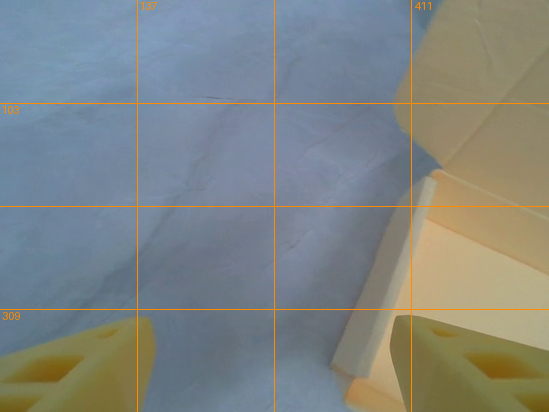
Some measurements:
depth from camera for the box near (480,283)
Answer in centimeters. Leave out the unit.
18.6
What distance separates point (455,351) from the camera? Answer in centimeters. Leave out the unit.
6.9
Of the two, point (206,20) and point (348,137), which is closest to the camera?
point (348,137)
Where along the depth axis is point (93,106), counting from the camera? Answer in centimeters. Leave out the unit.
23.1
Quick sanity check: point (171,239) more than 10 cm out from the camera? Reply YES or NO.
YES.
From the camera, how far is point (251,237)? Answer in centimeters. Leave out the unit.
19.7
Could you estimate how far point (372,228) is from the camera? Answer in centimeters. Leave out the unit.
19.8
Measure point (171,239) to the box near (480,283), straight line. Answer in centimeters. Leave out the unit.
17.7
